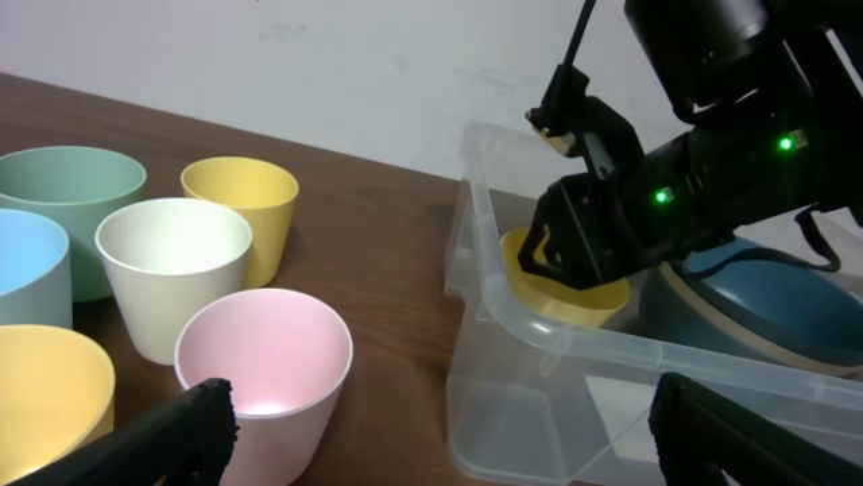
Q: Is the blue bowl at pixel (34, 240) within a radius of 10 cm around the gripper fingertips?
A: nope
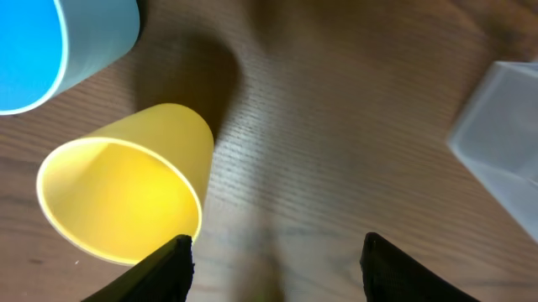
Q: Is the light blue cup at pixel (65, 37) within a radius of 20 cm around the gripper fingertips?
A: yep
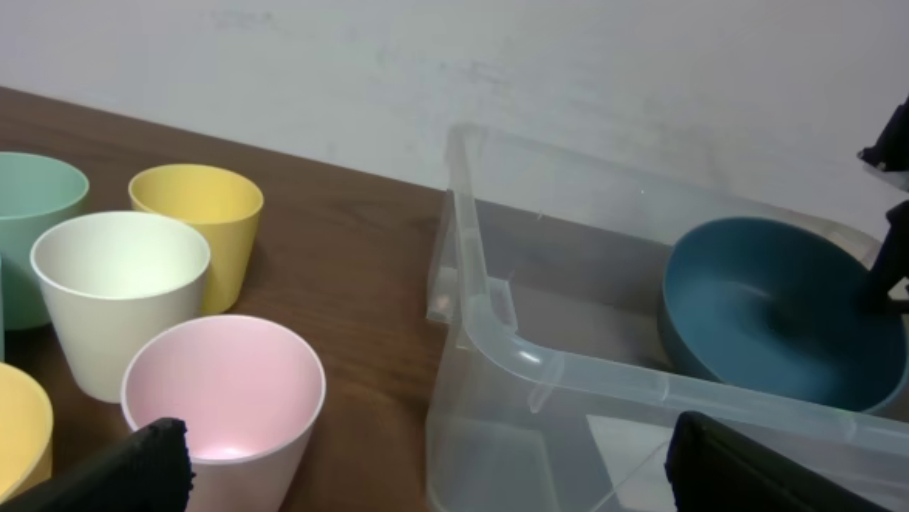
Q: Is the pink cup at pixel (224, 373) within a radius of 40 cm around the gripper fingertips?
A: yep
